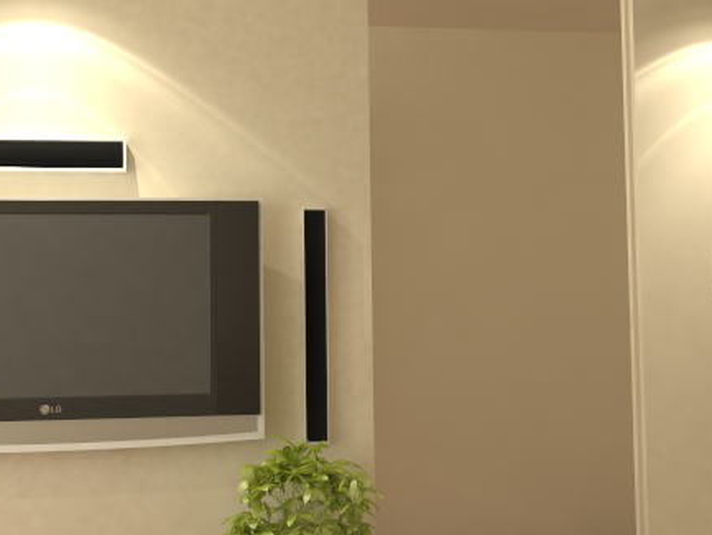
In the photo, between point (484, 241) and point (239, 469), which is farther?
point (484, 241)

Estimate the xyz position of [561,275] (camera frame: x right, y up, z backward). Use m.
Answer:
(1.18, -0.05, -8.35)

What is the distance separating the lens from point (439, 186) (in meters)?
8.23

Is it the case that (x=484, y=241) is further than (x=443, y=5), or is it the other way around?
(x=484, y=241)

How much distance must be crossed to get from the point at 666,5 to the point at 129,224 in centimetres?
203

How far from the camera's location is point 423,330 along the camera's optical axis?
8.18 m

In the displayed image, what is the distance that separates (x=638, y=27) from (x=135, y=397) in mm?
2135

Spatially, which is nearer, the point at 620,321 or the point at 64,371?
the point at 64,371

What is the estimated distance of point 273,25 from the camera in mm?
4789

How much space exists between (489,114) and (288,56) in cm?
366

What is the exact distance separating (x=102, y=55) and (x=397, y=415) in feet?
12.8

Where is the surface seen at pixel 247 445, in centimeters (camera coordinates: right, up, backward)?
(-35, -57, -472)

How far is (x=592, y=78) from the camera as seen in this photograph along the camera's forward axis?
27.7 ft

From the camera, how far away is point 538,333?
8.31 m

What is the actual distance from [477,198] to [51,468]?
416 centimetres

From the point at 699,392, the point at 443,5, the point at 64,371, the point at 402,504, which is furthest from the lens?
the point at 402,504

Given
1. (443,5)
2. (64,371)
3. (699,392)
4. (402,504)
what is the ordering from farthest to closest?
(402,504) > (443,5) > (699,392) > (64,371)

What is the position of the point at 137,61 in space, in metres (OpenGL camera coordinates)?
(-0.71, 0.67, -4.70)

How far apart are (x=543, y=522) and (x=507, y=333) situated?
1078mm

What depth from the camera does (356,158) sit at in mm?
4823

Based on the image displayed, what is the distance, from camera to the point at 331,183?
4803 millimetres

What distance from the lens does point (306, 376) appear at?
4.72m

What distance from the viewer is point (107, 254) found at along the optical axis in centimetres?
454
